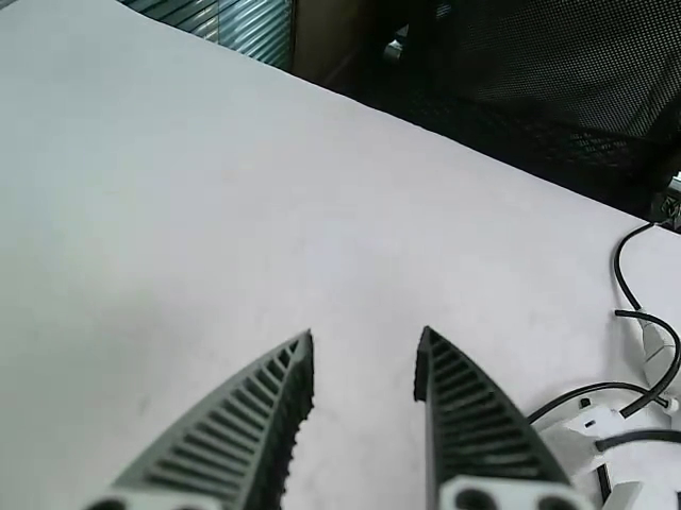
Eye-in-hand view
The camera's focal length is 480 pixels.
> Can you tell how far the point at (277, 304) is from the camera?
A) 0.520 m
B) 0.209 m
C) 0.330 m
C
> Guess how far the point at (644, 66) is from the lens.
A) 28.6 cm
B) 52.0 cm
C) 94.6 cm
B
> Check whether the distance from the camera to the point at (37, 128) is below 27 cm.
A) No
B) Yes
A
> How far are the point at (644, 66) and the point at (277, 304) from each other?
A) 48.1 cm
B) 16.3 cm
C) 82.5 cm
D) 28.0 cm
A
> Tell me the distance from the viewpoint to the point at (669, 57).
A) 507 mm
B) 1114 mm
A
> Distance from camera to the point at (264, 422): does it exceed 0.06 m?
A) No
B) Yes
B
